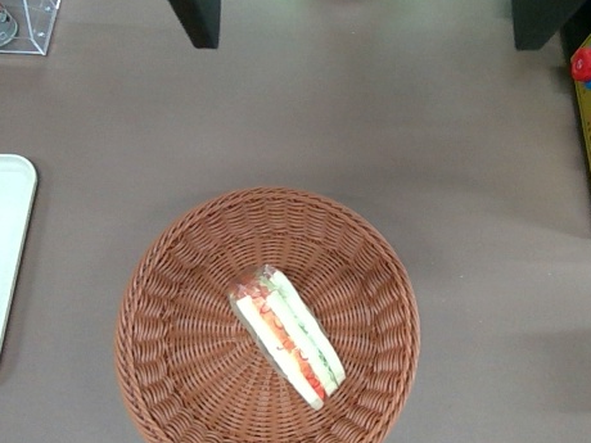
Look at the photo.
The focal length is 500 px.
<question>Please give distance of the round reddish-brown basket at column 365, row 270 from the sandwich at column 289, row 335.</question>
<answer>roughly 13.5 centimeters</answer>
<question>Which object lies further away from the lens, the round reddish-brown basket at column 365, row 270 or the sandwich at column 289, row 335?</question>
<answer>the round reddish-brown basket</answer>
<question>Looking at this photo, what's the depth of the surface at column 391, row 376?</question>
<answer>roughly 48.7 centimeters</answer>
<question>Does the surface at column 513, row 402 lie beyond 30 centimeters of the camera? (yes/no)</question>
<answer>yes</answer>
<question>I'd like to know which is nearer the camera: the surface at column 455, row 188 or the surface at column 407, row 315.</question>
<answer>the surface at column 407, row 315</answer>
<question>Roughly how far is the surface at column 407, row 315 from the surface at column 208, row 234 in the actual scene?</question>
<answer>roughly 22.5 centimeters</answer>
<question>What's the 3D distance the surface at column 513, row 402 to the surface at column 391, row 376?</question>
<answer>roughly 14.5 centimeters</answer>
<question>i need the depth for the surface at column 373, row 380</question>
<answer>roughly 50.6 centimeters</answer>
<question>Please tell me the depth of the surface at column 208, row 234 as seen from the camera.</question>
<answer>roughly 54.3 centimeters</answer>
